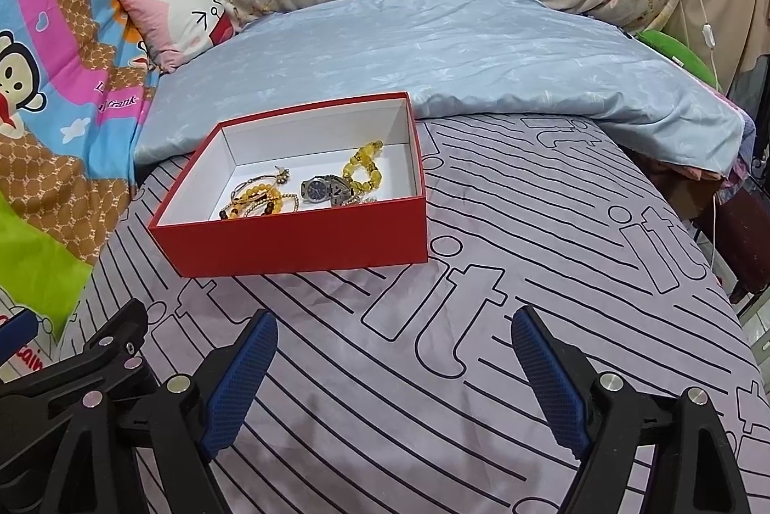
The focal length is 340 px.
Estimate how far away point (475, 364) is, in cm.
20.2
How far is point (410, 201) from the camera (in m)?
0.219
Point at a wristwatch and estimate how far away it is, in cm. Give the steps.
Pixel: (321, 188)
Edges: (301, 190), (352, 190)
Size in the image = 352 - 301 = 51 px
Actual size ≈ 5.0 cm
Distance from the camera = focal length × actual size / size in the image = 340 × 5.0 / 51 = 33.3 cm
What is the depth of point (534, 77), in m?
0.450
